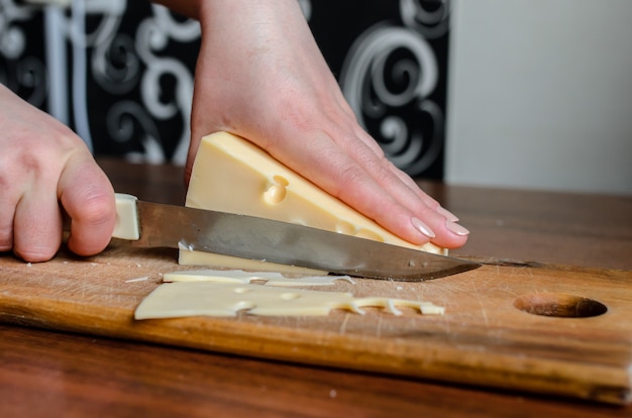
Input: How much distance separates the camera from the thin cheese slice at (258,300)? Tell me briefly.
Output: Maybe 48 centimeters.
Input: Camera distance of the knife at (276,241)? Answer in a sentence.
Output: The camera is 53 centimeters from the knife at (276,241).
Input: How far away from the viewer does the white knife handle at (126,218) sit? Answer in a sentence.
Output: It's 55 centimeters away.
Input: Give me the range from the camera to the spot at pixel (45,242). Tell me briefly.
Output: 54 centimeters.
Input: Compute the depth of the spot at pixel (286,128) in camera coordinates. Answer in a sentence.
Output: It's roughly 57 centimeters from the lens.
